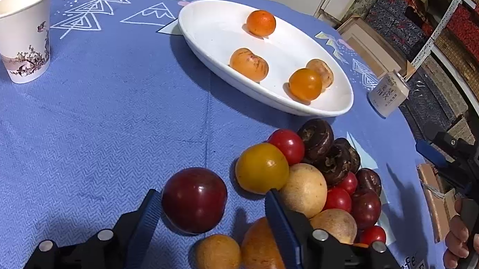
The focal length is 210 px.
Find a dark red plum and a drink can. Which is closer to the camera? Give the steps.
Dark red plum: pixel (194, 199), depth ≈ 10.7 cm
Drink can: pixel (387, 94), depth ≈ 30.5 cm
Depths: 10.7 < 30.5
Answer: dark red plum
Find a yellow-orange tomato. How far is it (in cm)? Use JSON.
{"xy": [261, 168], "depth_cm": 13.7}
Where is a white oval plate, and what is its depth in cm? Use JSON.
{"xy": [215, 19], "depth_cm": 28.8}
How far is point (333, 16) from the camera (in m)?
1.22
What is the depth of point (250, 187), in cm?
14.2
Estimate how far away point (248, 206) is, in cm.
15.2
